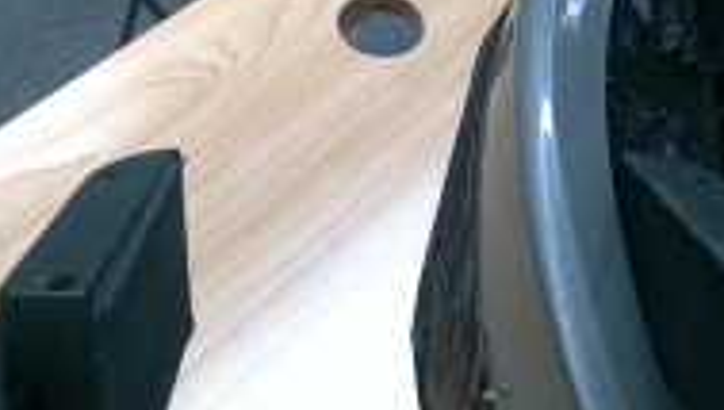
The picture puts point (293, 396) at a depth of thirty-six centimetres.
The distance between the camera and point (266, 319) comes out to thirty-eight centimetres.
The depth of point (358, 21) is forty-nine centimetres.
The distance between the camera and point (354, 166) comes out to forty-three centimetres.
Going straight from point (653, 1) to point (266, 319) covers twenty-eight centimetres.
The depth of point (653, 1) is thirteen centimetres.
Point (293, 396) and point (396, 327) sit about six centimetres from each other.
From where the picture was taken, point (396, 327) is about thirty-eight centimetres away.
